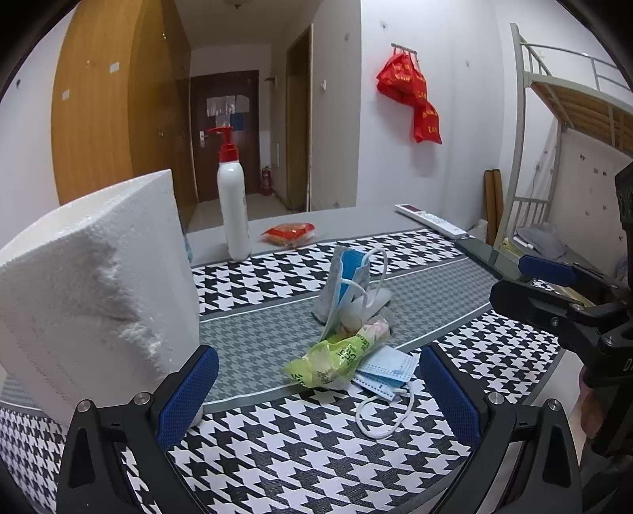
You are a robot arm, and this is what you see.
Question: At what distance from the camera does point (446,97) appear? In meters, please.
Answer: 1.196 meters

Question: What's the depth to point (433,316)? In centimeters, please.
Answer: 25.6 centimeters

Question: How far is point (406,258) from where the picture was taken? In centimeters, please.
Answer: 37.1 centimeters

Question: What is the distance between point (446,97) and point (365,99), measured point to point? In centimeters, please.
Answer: 71.0 centimeters

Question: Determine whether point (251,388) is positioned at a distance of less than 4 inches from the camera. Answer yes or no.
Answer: No

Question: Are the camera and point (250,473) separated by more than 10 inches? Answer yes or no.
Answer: No

